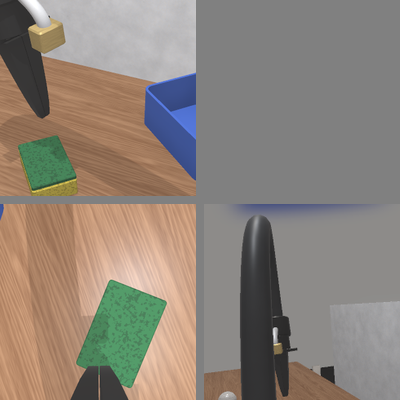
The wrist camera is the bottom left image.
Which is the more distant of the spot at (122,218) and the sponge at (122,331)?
I'd go with the spot at (122,218).
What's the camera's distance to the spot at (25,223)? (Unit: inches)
8 in from the camera.
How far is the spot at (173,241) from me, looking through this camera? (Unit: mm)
That's 190 mm.
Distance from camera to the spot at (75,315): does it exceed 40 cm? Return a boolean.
False
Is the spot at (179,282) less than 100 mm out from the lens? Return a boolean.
False
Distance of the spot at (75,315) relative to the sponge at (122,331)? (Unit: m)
Best guess: 0.06 m.
